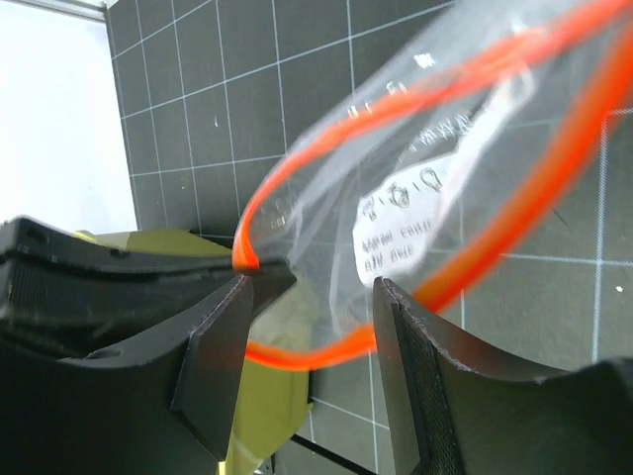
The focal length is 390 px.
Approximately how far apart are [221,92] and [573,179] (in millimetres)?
437

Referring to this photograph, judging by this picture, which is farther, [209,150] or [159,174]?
[159,174]

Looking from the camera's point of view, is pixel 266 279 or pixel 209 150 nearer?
pixel 266 279

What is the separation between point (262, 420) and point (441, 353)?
0.394m

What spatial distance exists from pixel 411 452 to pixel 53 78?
33.49 inches

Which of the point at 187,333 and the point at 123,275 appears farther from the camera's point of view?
the point at 123,275

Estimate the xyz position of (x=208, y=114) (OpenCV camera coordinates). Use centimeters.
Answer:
(-16.0, -17.9, 56.2)

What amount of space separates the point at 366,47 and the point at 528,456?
15.70 inches

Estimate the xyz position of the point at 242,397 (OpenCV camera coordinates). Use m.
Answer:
(-0.074, 0.158, 0.380)

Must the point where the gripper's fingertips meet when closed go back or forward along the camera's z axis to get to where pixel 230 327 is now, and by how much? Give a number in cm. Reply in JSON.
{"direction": "back", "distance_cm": 3.9}

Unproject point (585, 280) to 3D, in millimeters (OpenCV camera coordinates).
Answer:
(208, 34, 298)

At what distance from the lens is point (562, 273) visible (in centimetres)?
30.8

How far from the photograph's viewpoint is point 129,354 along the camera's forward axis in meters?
0.068

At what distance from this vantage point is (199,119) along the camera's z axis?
576 millimetres

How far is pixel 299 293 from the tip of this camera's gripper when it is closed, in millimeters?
58

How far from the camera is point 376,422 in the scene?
461mm

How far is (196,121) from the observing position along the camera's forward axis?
0.582 metres

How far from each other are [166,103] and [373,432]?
0.574 m

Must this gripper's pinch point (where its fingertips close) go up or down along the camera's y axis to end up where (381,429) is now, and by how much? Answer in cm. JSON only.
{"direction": "down", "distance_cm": 21.2}

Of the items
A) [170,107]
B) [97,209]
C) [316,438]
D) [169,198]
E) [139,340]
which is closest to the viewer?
[139,340]

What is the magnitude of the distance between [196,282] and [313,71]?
329mm

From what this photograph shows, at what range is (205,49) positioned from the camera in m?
0.541

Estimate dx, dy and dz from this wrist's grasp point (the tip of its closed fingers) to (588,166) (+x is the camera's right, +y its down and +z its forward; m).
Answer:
(0.203, -0.070, 0.134)

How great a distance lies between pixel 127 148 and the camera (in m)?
0.740

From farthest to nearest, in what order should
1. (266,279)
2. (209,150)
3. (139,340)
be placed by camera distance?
(209,150) → (266,279) → (139,340)

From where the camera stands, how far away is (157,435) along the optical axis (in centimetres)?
6.7

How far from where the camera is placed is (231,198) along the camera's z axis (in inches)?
22.08
